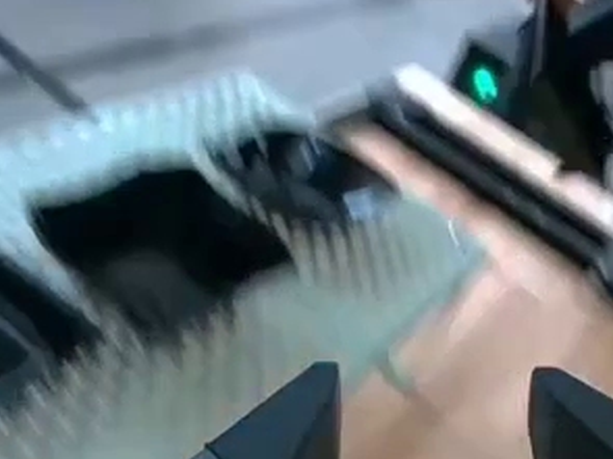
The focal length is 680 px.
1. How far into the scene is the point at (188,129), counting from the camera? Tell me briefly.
Along the camera's viewing axis, the point at (188,129) is 42.9 cm out.
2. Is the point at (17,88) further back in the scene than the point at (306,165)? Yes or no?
Yes
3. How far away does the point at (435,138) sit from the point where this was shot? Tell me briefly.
The point at (435,138) sits 78.0 cm from the camera.
